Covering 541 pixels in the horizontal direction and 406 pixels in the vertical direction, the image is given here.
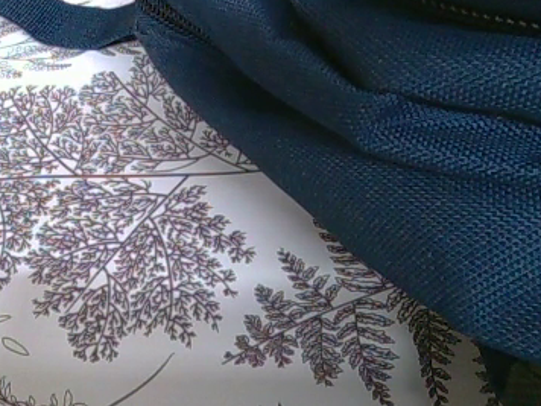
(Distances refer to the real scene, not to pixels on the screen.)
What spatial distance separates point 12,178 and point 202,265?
0.070 m

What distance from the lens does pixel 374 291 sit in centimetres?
15.6

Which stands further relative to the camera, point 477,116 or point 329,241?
point 329,241

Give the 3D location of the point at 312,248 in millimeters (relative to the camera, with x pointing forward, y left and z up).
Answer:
(163, -11, -12)

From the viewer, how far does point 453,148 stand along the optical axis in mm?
89

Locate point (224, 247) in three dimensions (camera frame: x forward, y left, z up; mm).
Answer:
(164, 13, -12)

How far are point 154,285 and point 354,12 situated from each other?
0.093 m

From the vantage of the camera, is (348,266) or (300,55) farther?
(348,266)

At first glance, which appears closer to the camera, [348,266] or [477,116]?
[477,116]

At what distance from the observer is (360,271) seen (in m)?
0.159

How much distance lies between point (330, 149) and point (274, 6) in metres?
0.029

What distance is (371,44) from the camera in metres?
0.094

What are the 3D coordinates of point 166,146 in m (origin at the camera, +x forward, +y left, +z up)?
(0.184, 0.033, 0.018)

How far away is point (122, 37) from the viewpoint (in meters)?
0.209

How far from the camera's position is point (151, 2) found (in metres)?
0.138

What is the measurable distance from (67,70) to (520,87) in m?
0.165

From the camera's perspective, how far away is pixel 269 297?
156 millimetres

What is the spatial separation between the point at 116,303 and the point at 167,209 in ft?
0.103

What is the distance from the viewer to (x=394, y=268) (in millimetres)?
99

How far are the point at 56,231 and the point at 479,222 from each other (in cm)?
12.3

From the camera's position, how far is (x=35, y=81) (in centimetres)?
20.3
